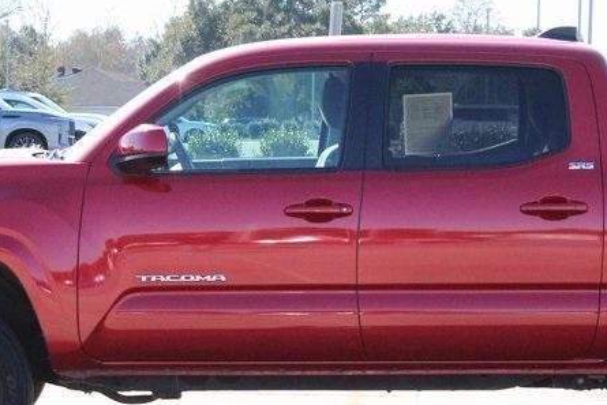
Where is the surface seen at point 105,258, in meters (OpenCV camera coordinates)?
(-0.86, 0.24, 7.15)

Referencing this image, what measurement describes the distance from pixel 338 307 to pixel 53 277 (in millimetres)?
1252

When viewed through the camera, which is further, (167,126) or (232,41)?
(232,41)

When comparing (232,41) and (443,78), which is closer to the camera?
(443,78)

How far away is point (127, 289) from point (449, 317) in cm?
142

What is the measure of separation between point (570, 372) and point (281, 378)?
4.32 ft

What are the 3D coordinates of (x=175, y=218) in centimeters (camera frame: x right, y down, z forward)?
(-56, 7, 712)

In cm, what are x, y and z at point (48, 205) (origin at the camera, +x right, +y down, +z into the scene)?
(-111, 1, 717)

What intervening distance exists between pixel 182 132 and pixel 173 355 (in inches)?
39.1

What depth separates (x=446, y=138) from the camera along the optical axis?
23.9ft

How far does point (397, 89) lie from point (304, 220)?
2.51ft

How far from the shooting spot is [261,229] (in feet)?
23.3

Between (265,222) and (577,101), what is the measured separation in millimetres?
1515

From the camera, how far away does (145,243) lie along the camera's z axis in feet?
23.4

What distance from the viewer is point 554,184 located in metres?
7.12

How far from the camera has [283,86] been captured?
737cm

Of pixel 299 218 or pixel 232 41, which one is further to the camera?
pixel 232 41

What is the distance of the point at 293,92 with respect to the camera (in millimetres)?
7363

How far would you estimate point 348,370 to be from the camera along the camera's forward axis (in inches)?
287

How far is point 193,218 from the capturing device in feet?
23.3

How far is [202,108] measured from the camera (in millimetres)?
7330
